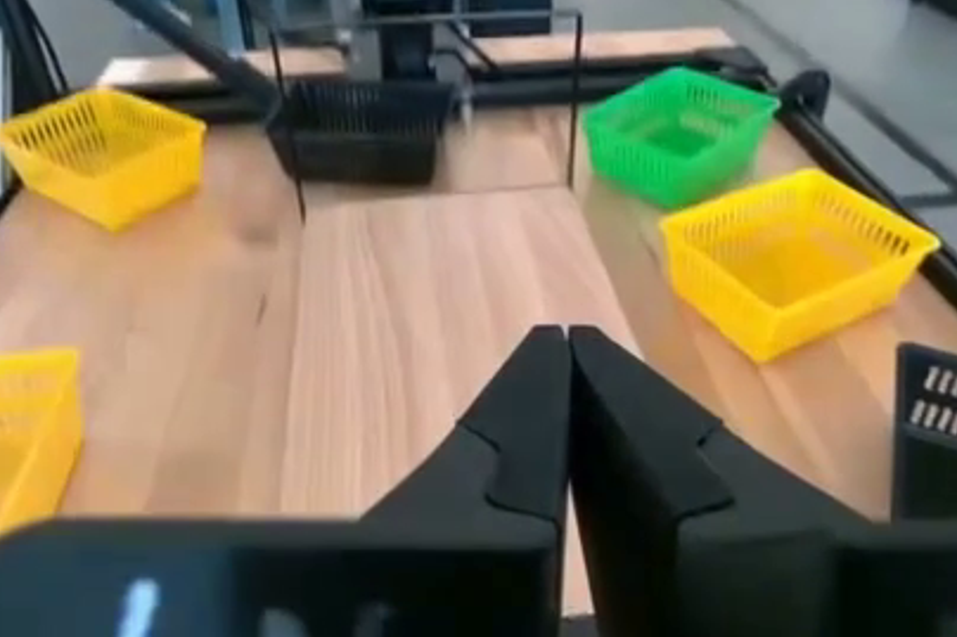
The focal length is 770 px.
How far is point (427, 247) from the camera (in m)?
0.525
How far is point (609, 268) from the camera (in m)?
0.582
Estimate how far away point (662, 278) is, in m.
0.572
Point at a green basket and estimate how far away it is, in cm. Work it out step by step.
Position in the image: (673, 131)
Edges: (607, 101), (746, 166)
Size in pixels = sqrt((746 - 607)^2 + (166 - 101)^2) = 153 px
Physical size ≈ 13.6 cm
Distance from the camera = focal length * physical size / size in pixels = 770 * 13.6 / 153 = 68.4 cm
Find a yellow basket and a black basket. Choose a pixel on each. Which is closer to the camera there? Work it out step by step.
Yellow basket: pixel (794, 256), depth ≈ 58.7 cm
Black basket: pixel (337, 150), depth ≈ 66.7 cm
Comparison: 58.7 < 66.7
Answer: yellow basket
